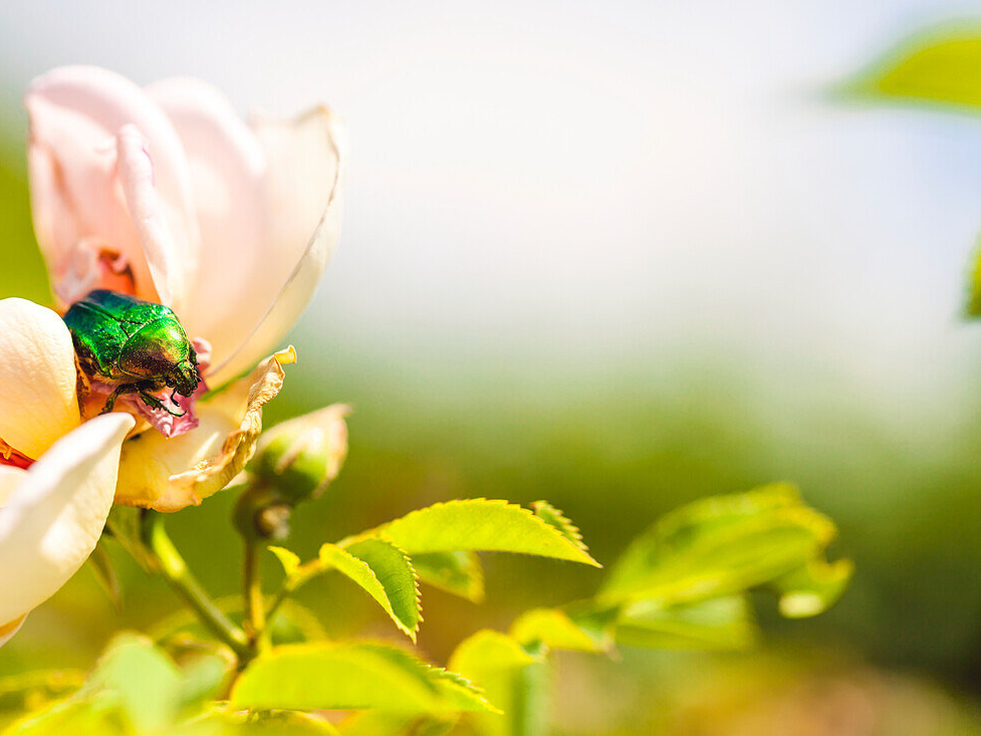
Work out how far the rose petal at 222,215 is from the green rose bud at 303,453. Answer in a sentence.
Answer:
I'd say 0.036 metres.
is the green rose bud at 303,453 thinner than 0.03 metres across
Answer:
yes
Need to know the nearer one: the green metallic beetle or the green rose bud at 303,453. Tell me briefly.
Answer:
Going with the green metallic beetle.
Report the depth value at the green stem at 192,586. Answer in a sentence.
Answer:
The camera is 0.140 metres from the green stem at 192,586.
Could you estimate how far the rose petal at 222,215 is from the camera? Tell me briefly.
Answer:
About 0.150 metres.
